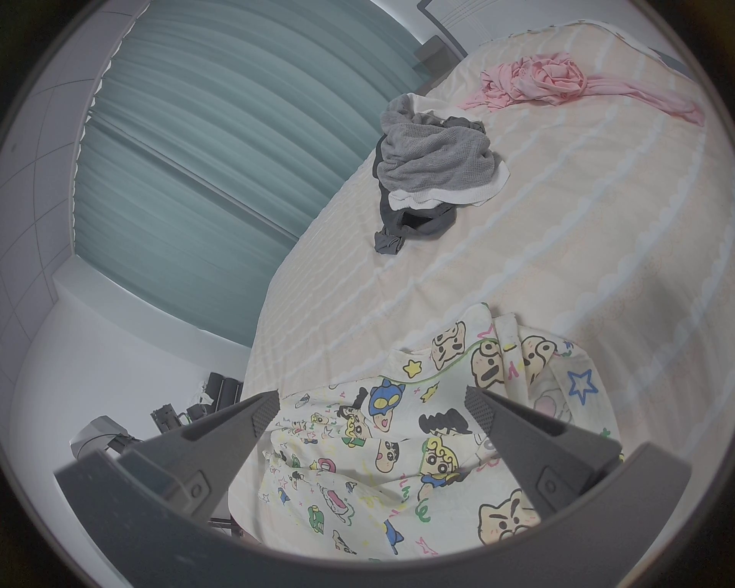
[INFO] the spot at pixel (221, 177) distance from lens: 1069 millimetres
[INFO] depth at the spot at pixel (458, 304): 213 millimetres
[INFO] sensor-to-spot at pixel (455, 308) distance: 215 millimetres
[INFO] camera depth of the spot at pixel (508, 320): 147 millimetres
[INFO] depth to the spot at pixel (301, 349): 475 millimetres
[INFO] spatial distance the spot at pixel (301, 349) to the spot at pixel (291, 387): 97 millimetres
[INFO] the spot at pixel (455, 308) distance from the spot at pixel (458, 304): 5 millimetres
